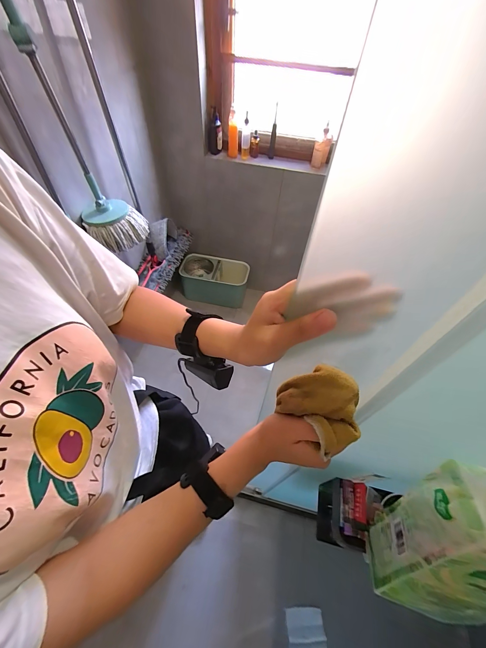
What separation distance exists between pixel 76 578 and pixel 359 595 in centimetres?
133.7

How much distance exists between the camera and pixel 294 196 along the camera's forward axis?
1.443 meters

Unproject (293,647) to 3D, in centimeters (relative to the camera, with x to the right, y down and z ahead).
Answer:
(18.9, 120.9, 96.0)

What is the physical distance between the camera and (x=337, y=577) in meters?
1.081

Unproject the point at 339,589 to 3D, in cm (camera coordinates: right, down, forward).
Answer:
(39.6, 109.4, 105.9)

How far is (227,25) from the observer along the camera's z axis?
1.135m

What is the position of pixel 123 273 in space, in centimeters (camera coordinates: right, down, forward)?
(-15.7, -6.6, 33.9)

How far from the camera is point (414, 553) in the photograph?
332 mm

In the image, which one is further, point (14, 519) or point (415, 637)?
point (415, 637)

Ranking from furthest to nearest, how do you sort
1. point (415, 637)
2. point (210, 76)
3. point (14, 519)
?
point (210, 76), point (415, 637), point (14, 519)

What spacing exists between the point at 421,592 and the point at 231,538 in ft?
3.716

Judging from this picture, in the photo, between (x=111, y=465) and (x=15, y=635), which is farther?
(x=111, y=465)

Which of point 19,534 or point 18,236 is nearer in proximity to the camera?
point 19,534

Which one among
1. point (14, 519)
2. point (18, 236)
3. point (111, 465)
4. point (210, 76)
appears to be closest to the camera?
point (14, 519)

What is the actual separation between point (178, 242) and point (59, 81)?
78.2cm

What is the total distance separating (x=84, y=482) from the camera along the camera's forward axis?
24.3cm

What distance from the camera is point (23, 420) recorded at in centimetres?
18.7

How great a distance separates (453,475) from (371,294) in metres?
0.275

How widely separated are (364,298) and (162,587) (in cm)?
150.4

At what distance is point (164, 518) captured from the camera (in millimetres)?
266

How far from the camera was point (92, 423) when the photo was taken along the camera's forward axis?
0.264 m

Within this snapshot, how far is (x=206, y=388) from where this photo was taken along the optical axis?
1544 mm

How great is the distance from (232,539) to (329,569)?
439 millimetres
